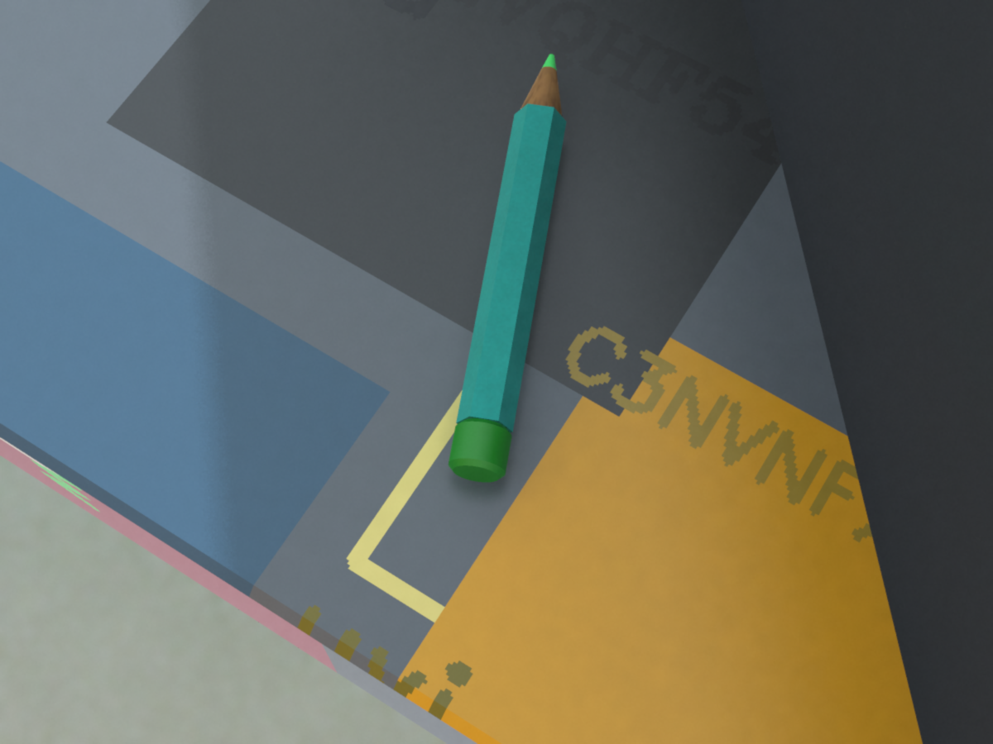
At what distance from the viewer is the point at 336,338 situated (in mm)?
283

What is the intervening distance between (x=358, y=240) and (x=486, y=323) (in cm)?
3.5

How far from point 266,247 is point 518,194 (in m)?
0.05

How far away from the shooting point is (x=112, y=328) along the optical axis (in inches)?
11.19

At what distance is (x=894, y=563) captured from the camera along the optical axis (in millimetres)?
256

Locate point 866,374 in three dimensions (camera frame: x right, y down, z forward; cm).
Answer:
(6.5, 0.1, 25.8)

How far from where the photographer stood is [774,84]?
295mm

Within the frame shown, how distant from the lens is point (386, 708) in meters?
0.89

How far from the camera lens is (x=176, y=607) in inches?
35.85

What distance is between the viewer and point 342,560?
10.48 inches

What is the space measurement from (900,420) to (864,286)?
0.03 metres

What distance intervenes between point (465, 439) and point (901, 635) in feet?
0.27

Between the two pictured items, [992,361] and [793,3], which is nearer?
[992,361]

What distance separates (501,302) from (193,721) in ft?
2.21

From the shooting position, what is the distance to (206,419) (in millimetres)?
277

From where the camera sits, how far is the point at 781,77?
0.29 m

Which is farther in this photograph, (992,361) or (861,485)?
(861,485)

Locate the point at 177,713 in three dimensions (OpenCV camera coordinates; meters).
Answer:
(-0.191, 0.205, 0.886)

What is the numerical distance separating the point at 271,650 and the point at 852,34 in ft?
2.37

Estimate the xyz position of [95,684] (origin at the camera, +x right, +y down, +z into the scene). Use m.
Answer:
(-0.242, 0.189, 0.893)
